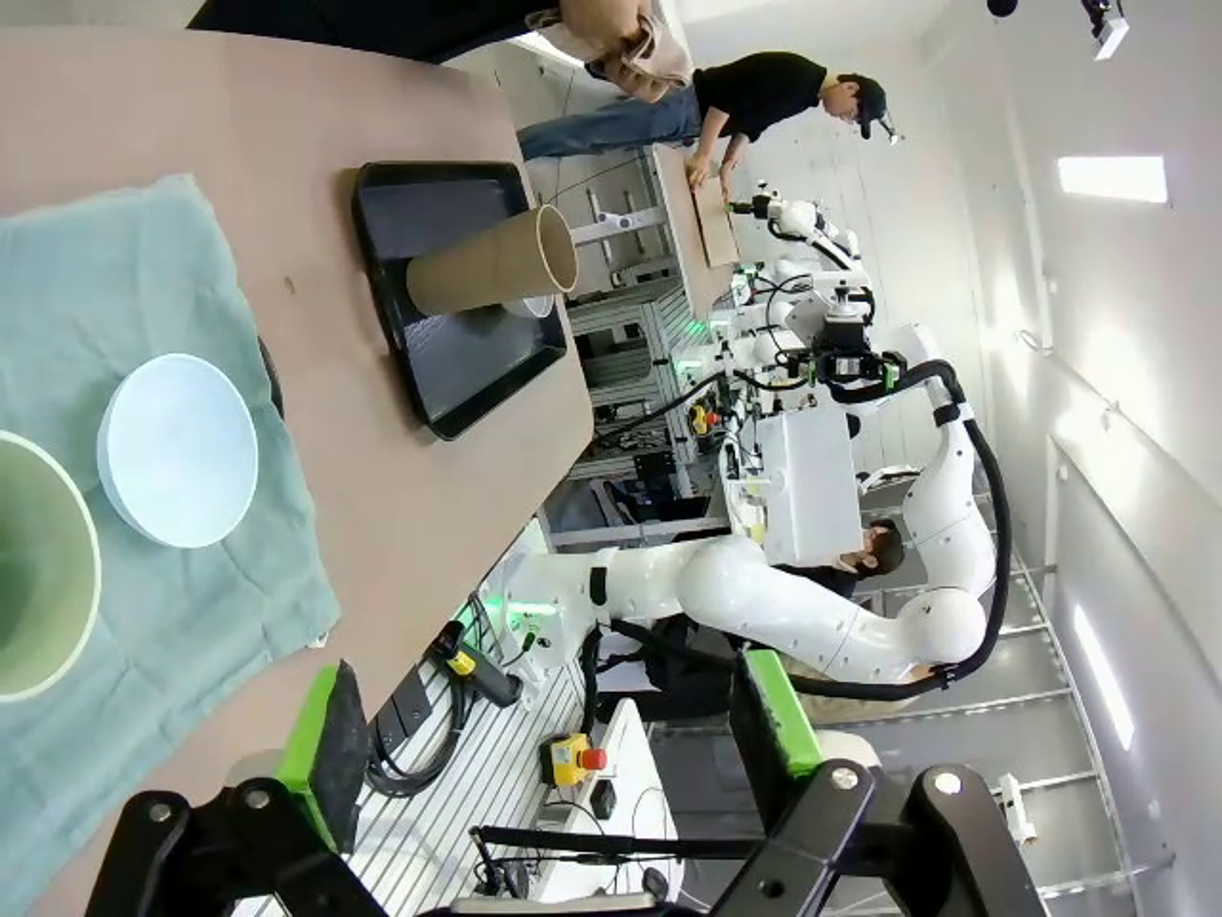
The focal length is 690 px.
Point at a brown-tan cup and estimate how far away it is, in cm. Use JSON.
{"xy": [524, 256], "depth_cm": 61.0}
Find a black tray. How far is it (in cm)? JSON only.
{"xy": [464, 362], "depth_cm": 77.3}
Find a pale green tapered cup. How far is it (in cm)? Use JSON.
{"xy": [48, 535], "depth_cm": 20.0}
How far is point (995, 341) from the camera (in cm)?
438.6
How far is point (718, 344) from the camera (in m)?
2.476
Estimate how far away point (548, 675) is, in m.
1.150
